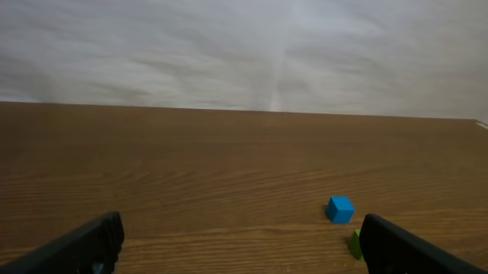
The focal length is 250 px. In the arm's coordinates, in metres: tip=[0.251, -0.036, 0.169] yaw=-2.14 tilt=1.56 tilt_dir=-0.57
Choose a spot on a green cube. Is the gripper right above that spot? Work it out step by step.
Green cube: at (353, 244)
Where the gripper would land: below the picture
Error right in the picture ≈ 0.160 m
Error up in the picture ≈ 0.154 m
Picture right, in the arm's axes = (cos(yaw), sin(yaw)) = (cos(-2.14), sin(-2.14)) = (-0.539, -0.842)
Picture up, in the arm's axes = (-sin(yaw), cos(yaw)) = (0.842, -0.539)
Move = error right × picture right + error up × picture up = 0.160 × (-0.539, -0.842) + 0.154 × (0.842, -0.539) = (0.043, -0.218) m
Goal = tip + move = (0.251, -0.036) + (0.043, -0.218) = (0.294, -0.254) m
Distance to move = √(0.043² + (-0.218)²) = 0.222 m
Lined up (within 0.02 m)? 0.222 ≥ 0.02, so no
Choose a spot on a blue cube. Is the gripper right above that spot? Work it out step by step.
Blue cube: at (339, 211)
Where the gripper would land: below the picture
Error right in the picture ≈ 0.150 m
Error up in the picture ≈ 0.194 m
Picture right, in the arm's axes = (cos(yaw), sin(yaw)) = (cos(-2.14), sin(-2.14)) = (-0.539, -0.842)
Picture up, in the arm's axes = (-sin(yaw), cos(yaw)) = (0.842, -0.539)
Move = error right × picture right + error up × picture up = 0.150 × (-0.539, -0.842) + 0.194 × (0.842, -0.539) = (0.082, -0.231) m
Goal = tip + move = (0.251, -0.036) + (0.082, -0.231) = (0.333, -0.267) m
Distance to move = √(0.082² + (-0.231)²) = 0.245 m
Lined up (within 0.02 m)? 0.245 ≥ 0.02, so no
